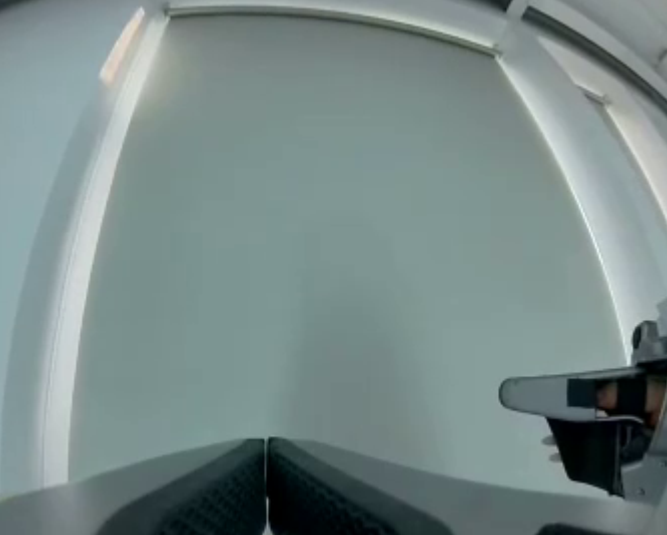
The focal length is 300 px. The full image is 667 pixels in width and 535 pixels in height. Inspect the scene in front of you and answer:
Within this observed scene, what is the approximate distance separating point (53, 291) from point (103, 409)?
24.4 centimetres

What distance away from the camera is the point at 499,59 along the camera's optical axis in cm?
141.5

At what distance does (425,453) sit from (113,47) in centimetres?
124.7

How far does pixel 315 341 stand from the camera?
1.878ft

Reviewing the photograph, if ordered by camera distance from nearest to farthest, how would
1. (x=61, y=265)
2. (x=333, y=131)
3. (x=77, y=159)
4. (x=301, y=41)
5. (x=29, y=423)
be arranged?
1. (x=29, y=423)
2. (x=61, y=265)
3. (x=77, y=159)
4. (x=333, y=131)
5. (x=301, y=41)

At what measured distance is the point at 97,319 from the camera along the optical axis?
18.70 inches

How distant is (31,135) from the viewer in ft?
1.420

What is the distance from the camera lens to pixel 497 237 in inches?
32.19

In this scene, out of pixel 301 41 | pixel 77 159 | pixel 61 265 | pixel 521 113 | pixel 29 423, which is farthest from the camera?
pixel 521 113

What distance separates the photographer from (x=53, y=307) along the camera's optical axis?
1.310 ft

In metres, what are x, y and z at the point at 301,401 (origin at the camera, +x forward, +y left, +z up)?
(0.518, 0.052, -0.245)

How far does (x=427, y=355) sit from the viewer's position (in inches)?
24.39

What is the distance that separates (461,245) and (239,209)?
0.551 meters

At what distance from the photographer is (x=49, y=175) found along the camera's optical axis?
0.407 metres

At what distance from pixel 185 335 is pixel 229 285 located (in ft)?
0.437

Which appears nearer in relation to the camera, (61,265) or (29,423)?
(29,423)

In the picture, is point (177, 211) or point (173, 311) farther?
point (177, 211)

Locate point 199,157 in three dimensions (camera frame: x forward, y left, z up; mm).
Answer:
(696, 328, 287)

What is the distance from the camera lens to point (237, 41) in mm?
973

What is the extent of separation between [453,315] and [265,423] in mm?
465

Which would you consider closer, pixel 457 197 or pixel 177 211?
pixel 177 211

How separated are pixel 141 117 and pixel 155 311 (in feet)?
1.980

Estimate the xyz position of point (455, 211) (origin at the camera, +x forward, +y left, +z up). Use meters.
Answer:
(0.814, -0.329, 0.151)
